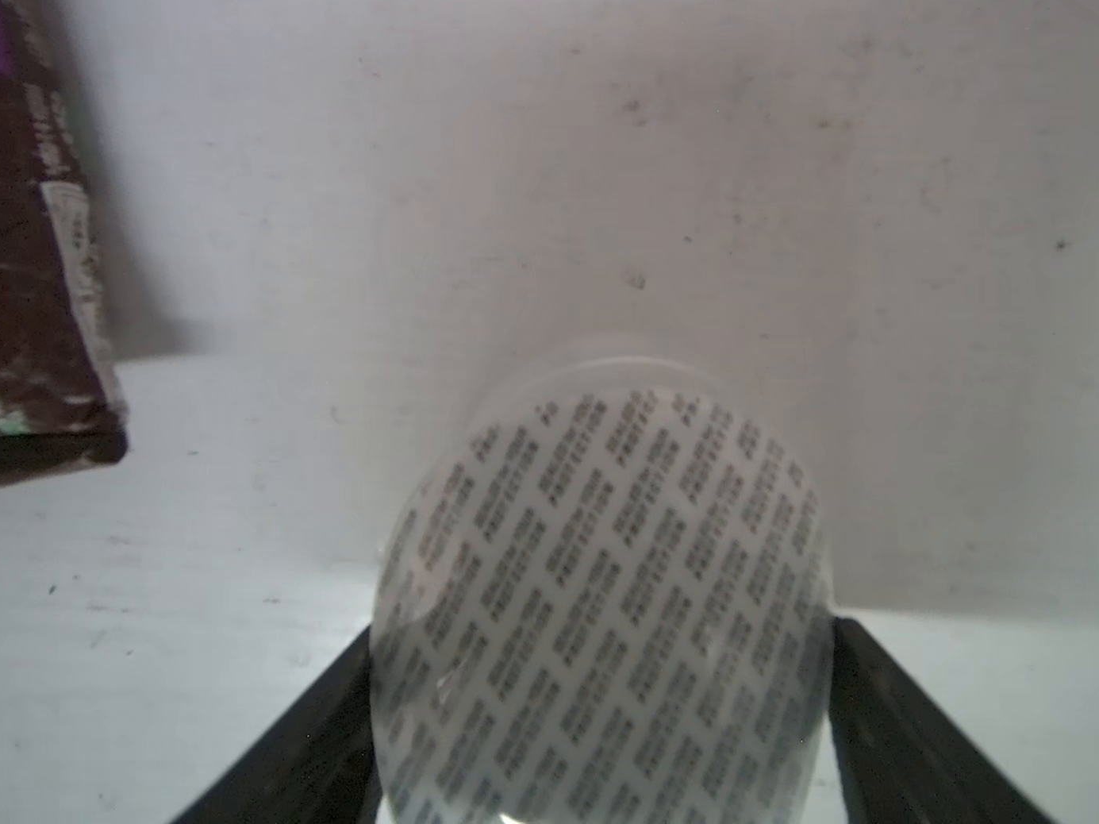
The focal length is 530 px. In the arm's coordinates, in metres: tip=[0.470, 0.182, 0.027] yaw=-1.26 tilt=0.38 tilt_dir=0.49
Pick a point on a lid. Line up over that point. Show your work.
Lid: pixel (607, 614)
Spot straight below the gripper: (617, 646)
Offset right in the image ≈ 0.000 m
Offset up in the image ≈ 0.018 m
Image right, in the arm's axes = (cos(yaw), sin(yaw)) = (cos(-1.26), sin(-1.26)) = (0.306, -0.952)
Image up, in the arm's axes = (-sin(yaw), cos(yaw)) = (0.952, 0.306)
Move = offset right × image right + offset up × image up = 0.000 × (0.306, -0.952) + 0.018 × (0.952, 0.306) = (0.017, 0.006) m
New position = tip + move = (0.470, 0.182) + (0.017, 0.006) = (0.487, 0.188) m
Length of the move = √(0.017² + 0.006²) = 0.018 m
Already lined up (within 0.02 m)? 0.018 < 0.02, so yes
